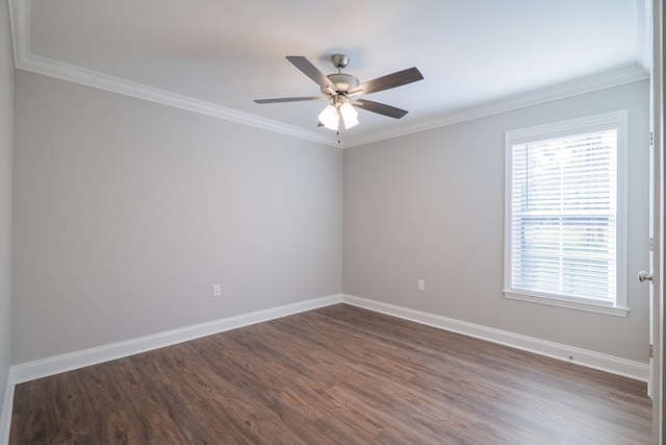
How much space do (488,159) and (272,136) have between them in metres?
2.58

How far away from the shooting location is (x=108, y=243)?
2816mm

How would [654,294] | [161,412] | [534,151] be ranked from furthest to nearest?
[534,151], [161,412], [654,294]

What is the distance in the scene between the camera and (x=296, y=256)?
434cm

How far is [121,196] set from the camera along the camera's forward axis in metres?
2.89

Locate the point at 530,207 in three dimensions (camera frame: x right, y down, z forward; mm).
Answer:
(1957, -145, 3135)

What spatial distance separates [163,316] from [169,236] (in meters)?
0.80

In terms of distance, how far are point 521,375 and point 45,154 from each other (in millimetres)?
4256

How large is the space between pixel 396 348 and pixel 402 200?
1.88m

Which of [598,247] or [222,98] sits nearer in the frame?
[598,247]

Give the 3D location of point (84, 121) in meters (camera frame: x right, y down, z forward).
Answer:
(-2.12, -0.86, 2.70)

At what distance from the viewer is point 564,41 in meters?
2.18

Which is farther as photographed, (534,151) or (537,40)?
(534,151)

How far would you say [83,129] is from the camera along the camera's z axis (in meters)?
2.70

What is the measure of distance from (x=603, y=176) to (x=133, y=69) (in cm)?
406

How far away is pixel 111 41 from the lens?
2229mm

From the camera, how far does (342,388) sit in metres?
2.39

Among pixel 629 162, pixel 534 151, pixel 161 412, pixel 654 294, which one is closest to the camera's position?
pixel 654 294

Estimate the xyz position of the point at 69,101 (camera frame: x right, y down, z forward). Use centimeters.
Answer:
(-220, -101, 263)

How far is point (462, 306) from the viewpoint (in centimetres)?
360

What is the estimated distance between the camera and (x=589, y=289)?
109 inches

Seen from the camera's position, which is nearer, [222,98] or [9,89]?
[9,89]

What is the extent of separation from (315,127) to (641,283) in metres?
3.65
